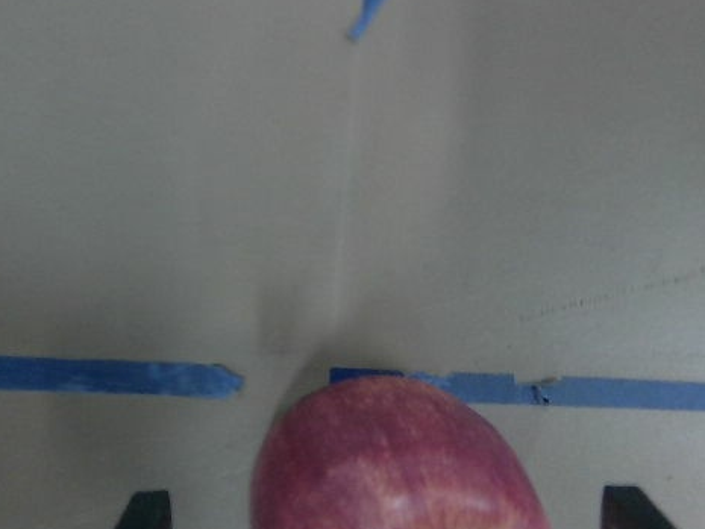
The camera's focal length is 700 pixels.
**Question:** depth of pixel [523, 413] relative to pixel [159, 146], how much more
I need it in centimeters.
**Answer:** 3.3 cm

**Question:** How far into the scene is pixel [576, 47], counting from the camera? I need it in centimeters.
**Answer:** 22.8 cm

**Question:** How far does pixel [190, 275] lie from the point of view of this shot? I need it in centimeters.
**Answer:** 22.0 cm

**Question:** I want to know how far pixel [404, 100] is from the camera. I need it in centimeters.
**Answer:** 22.2 cm

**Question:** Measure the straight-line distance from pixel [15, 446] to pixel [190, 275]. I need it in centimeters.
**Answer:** 7.8 cm

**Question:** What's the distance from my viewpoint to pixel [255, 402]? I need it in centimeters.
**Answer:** 23.0 cm

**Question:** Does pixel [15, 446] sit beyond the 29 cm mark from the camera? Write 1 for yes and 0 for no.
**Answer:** 0

